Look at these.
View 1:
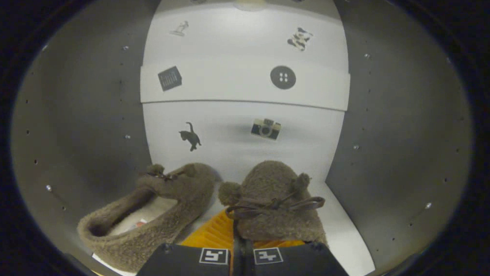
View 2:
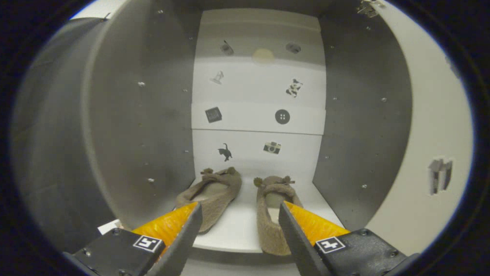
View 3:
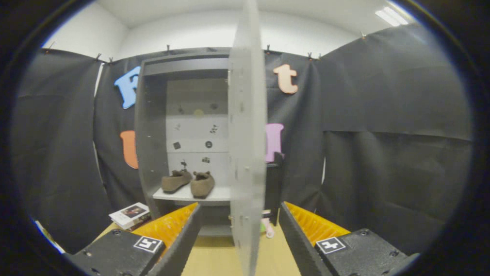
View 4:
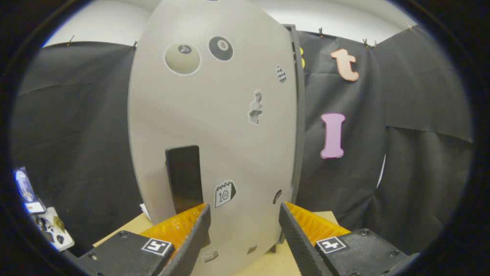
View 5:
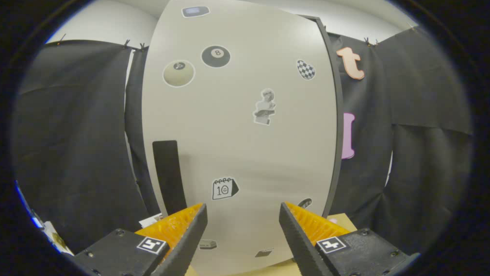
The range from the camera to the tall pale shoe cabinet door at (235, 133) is 21.8 centimetres.
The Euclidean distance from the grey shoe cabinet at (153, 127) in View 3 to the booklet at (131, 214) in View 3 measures 56.4 centimetres.
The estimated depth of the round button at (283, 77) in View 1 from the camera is 21.4 centimetres.
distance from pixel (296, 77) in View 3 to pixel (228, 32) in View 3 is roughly 76.8 centimetres
